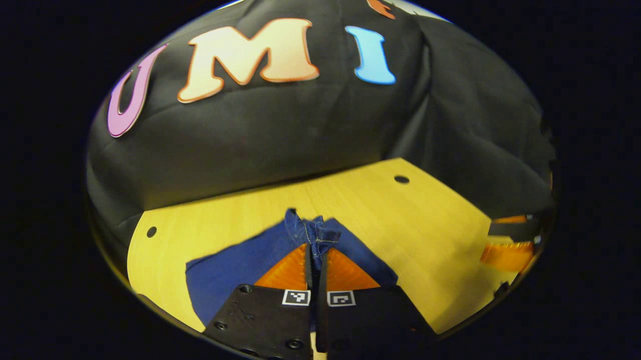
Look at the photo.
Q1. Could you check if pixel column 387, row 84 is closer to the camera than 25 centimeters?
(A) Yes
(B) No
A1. (B)

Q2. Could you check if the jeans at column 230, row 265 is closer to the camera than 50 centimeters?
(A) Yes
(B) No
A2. (A)

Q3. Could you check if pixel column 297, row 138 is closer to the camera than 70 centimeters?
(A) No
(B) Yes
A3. (B)

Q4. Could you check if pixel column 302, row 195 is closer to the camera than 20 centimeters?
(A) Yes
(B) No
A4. (B)

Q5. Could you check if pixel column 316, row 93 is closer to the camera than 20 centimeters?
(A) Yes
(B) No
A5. (B)

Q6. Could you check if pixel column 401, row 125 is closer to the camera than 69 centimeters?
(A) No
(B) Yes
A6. (B)

